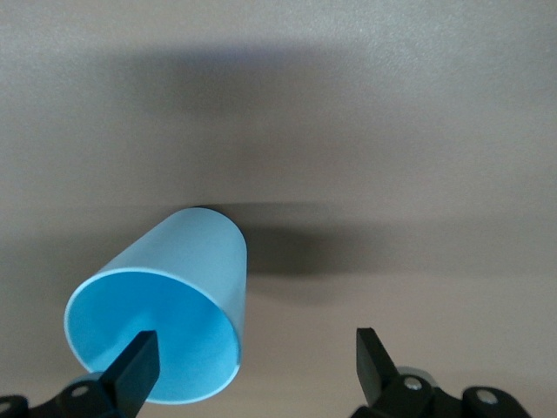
the light-blue tapered plastic cup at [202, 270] offset from gripper (L/R)	left by 23 mm
vertical aim offset for the light-blue tapered plastic cup, gripper frame	up by 36 mm
